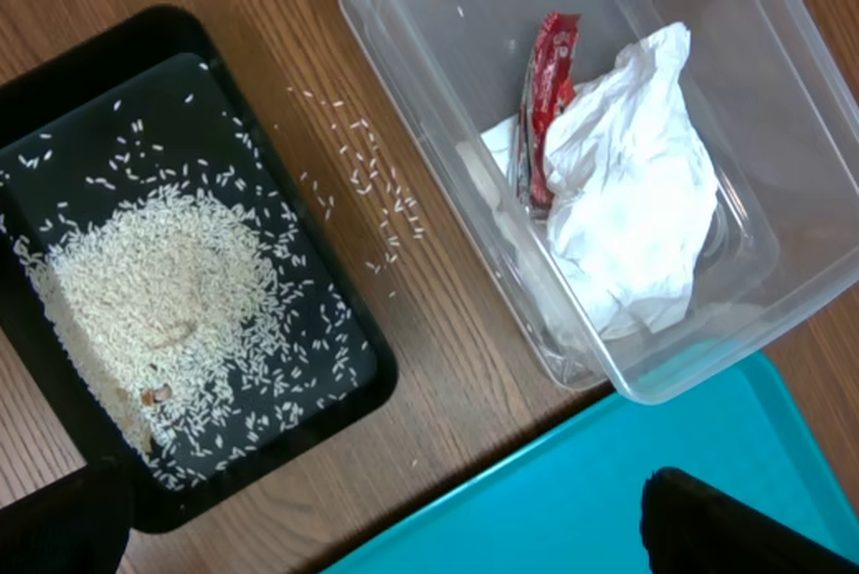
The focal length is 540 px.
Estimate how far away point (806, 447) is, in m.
0.379
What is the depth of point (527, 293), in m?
0.361
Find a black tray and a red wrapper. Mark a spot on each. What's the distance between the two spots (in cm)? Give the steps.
Black tray: pixel (33, 106), depth ≈ 32.9 cm
Red wrapper: pixel (547, 88), depth ≈ 34.2 cm
Offset in the image plane ≈ 32.2 cm
Depth offset = 34.2 - 32.9 = 1.3 cm
Straight-line distance = sqrt(offset in the image plane^2 + depth offset^2) = sqrt(32.2^2 + 1.3^2) = 32.2 cm
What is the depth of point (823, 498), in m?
0.385
